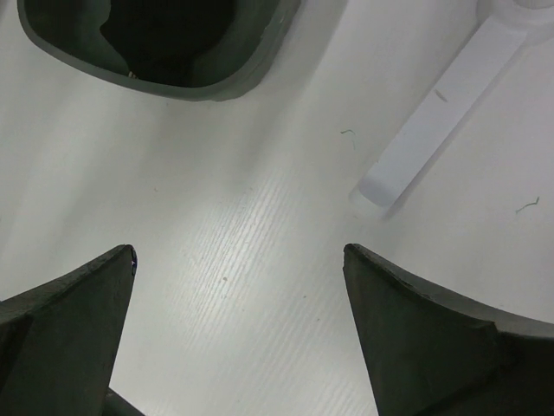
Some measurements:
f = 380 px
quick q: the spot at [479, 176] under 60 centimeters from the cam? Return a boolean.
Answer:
True
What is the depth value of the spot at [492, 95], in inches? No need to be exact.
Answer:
11 inches.
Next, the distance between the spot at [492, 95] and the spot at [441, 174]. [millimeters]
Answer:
66 millimeters.
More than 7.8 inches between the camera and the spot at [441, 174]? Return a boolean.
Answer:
True
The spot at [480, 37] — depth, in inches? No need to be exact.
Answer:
11 inches.
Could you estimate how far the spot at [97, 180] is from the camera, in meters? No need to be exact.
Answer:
0.36 meters.
